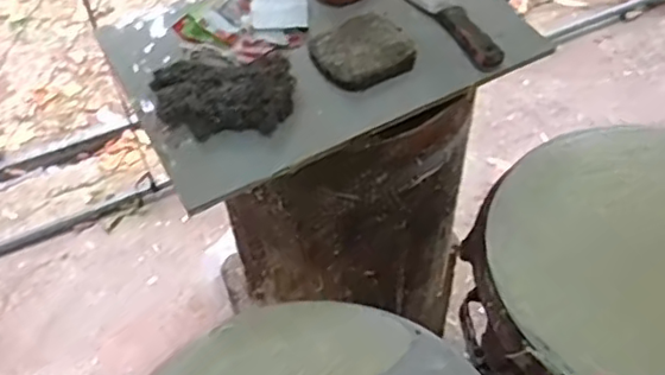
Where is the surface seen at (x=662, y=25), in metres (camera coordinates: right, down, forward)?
(1.093, -0.538, 2.300)

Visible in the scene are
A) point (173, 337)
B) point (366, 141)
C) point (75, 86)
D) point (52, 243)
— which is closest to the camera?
point (366, 141)

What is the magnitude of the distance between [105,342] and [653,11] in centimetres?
204.3

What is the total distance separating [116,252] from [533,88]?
4.287ft

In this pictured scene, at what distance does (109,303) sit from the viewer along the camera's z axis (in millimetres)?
1694

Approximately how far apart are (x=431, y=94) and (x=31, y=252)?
135.9 cm

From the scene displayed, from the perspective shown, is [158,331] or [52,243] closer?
[158,331]

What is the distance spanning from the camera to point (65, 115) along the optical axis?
2.292 meters

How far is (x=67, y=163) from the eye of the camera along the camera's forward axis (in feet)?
6.817

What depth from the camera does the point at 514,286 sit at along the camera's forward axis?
0.737 metres

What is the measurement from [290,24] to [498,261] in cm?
39.5

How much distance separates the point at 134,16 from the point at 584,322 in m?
2.412

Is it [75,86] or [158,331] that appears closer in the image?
[158,331]

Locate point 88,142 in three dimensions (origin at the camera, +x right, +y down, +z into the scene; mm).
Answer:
(-754, -138, 2142)

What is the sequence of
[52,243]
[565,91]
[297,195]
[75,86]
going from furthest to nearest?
[75,86] → [565,91] → [52,243] → [297,195]

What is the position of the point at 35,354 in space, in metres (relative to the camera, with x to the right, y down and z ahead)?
(-0.691, 0.387, 1.610)

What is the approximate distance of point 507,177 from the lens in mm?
831

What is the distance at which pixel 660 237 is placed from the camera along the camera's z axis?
0.771 m

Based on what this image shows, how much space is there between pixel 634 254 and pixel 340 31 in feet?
1.400

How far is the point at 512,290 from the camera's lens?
2.412ft

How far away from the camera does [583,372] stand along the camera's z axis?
0.683 m

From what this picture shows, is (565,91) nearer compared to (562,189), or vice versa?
(562,189)

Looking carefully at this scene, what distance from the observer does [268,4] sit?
0.912 meters
